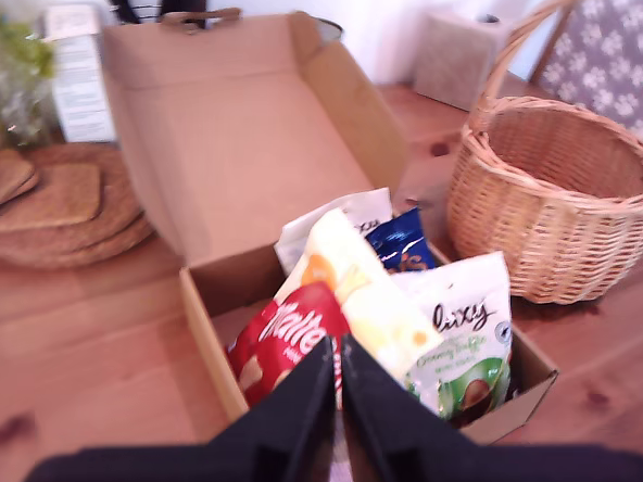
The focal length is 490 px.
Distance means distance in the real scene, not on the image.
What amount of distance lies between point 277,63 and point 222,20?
70 mm

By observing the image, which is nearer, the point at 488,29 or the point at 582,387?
the point at 582,387

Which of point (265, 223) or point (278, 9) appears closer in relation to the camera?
point (265, 223)

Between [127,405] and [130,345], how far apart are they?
0.170ft

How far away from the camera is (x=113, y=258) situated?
45.0 cm

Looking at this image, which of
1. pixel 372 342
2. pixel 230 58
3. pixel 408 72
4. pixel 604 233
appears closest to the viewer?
pixel 372 342

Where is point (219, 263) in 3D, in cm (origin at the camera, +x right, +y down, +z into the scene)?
(-7.8, 1.7, 37.4)

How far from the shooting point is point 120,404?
0.343m

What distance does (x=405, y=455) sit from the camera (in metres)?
0.066

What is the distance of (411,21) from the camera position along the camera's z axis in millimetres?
786

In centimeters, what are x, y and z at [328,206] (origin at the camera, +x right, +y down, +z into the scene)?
(0.6, -2.8, 40.8)

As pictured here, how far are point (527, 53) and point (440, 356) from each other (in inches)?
31.82

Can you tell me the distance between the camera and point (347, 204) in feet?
1.386

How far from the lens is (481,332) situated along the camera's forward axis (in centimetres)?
32.4

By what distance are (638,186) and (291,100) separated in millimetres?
356

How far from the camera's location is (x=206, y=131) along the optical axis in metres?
0.444

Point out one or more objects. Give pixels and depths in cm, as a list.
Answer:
- cardboard box [215,369]: 33.3 cm

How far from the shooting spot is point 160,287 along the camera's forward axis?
1.409 feet
